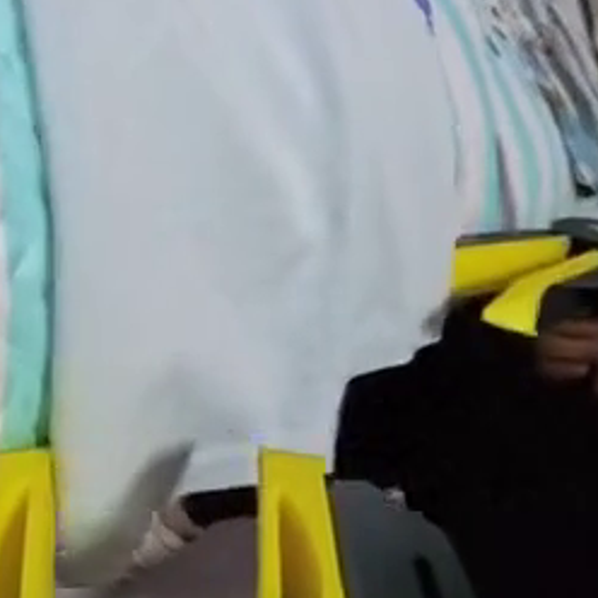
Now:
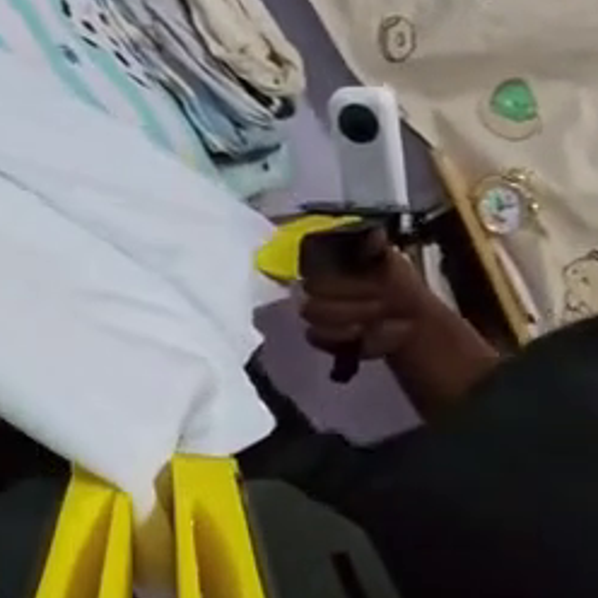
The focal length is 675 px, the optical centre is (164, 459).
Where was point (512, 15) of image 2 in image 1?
out of view
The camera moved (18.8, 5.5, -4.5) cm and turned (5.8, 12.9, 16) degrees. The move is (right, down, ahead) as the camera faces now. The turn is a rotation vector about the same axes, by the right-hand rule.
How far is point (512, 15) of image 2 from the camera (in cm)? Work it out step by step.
In image 1: out of view, so can't triangulate
Depth ≈ 97.3 cm
